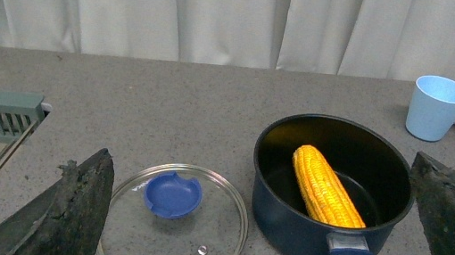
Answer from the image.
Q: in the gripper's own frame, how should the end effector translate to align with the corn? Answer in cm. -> 9.4 to the right; 20.8 down
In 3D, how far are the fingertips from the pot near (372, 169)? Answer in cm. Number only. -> 37.9
